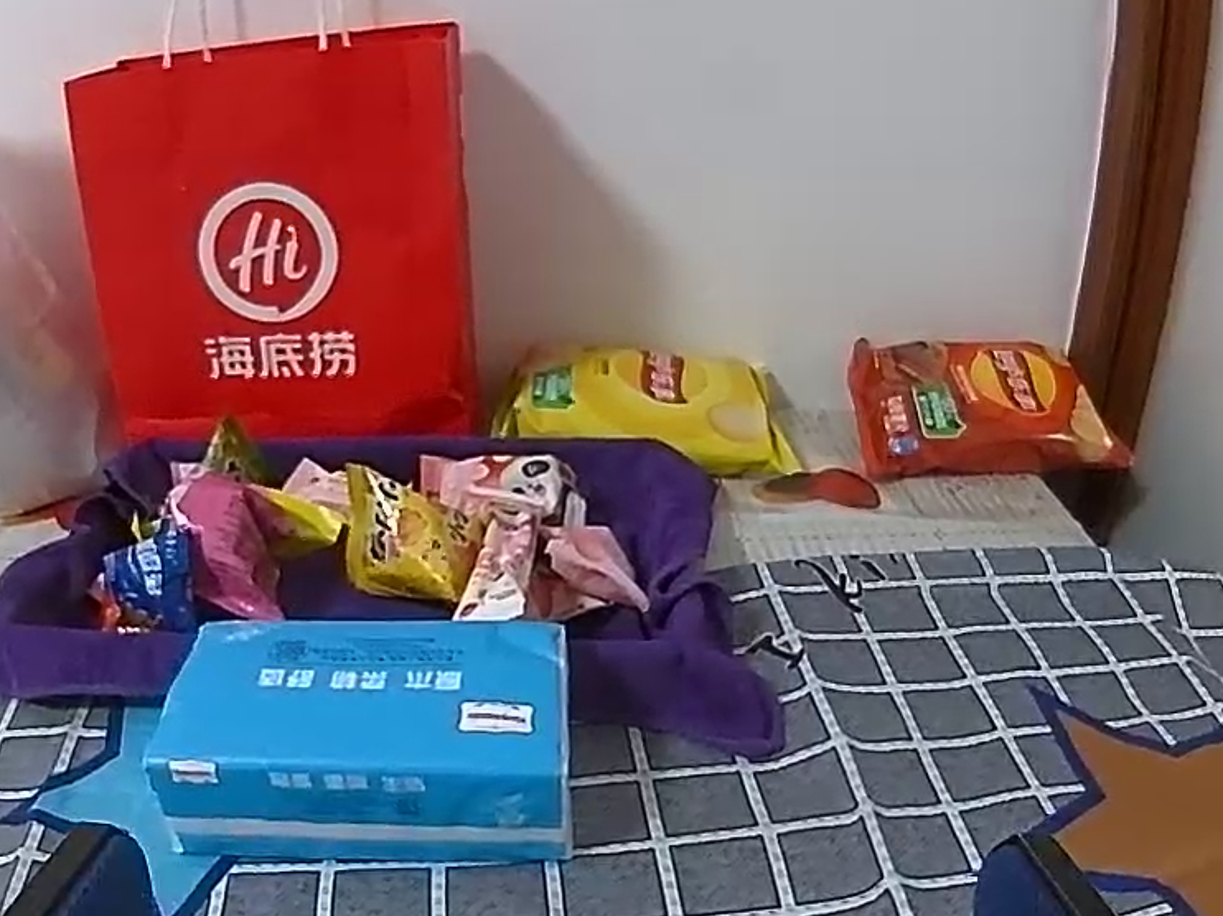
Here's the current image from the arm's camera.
Input: Where, left or right, would the blue tissue pack be in a top-bottom flipped copy of the picture?
1) right
2) left
Output: 2
Input: Turning the picture 90 degrees clockwise into portrait, which half would hold the orange chip bag seen at 933,406, the bottom or top?
1) bottom
2) top
Output: 1
